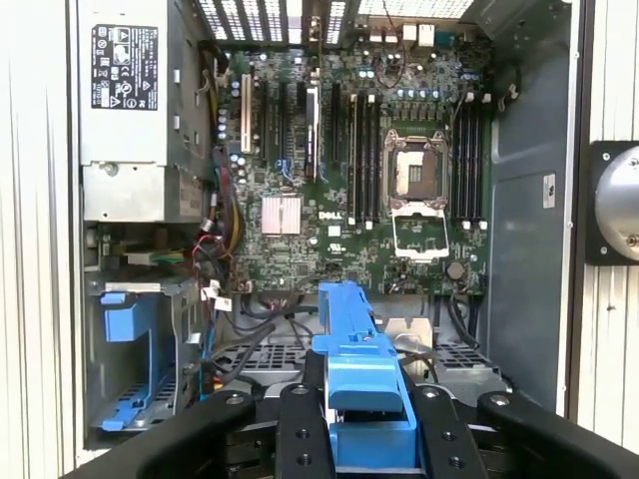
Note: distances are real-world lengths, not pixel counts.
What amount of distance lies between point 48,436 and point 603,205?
2.469 ft

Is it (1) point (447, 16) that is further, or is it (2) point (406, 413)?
(1) point (447, 16)

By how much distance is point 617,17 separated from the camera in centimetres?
50.5

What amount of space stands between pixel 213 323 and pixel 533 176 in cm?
35.6

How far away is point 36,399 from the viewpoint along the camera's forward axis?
0.476 metres

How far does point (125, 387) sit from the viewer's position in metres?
0.384

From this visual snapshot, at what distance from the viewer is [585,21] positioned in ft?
1.073

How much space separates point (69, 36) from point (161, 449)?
1.100ft

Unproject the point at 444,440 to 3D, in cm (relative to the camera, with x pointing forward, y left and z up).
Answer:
(8.6, -2.8, -4.3)

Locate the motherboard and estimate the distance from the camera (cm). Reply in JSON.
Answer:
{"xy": [339, 180], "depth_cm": 46.9}

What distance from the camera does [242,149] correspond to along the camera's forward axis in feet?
1.466

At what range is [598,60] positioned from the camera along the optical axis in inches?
20.00

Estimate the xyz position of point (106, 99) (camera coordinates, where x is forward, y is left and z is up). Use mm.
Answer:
(305, 166, 114)

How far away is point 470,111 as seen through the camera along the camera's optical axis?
0.473 metres

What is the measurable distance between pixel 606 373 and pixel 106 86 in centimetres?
67.0

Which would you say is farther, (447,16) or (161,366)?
(447,16)

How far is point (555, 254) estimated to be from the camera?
0.351 metres

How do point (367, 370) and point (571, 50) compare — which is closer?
point (367, 370)
